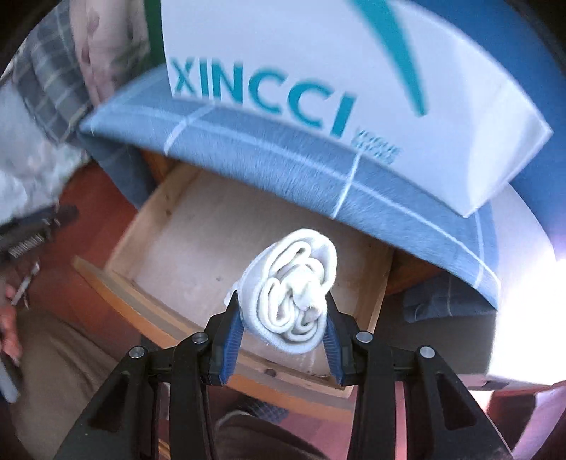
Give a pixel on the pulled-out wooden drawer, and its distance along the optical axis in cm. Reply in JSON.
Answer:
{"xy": [148, 225], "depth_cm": 28.6}

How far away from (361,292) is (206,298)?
25.1 cm

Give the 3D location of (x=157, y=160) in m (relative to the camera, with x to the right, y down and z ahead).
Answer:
(-0.172, -0.110, 0.245)

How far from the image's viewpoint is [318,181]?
135mm

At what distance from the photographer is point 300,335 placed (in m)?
0.098

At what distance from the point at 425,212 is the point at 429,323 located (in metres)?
0.189

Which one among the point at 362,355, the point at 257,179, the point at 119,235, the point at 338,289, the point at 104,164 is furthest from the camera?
the point at 119,235

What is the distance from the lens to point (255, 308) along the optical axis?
0.097 meters

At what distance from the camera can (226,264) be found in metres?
0.337

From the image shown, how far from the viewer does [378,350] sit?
6.9 cm

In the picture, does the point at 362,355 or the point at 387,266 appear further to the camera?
the point at 387,266

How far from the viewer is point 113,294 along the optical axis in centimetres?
21.7

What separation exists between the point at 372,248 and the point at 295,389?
0.895 feet

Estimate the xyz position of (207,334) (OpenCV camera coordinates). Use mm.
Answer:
(-32, 39, 82)

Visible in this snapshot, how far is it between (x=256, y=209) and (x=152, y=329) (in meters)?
0.261

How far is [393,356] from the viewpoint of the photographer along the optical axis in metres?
0.069

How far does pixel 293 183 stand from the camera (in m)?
0.132

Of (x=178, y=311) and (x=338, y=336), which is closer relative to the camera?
(x=338, y=336)
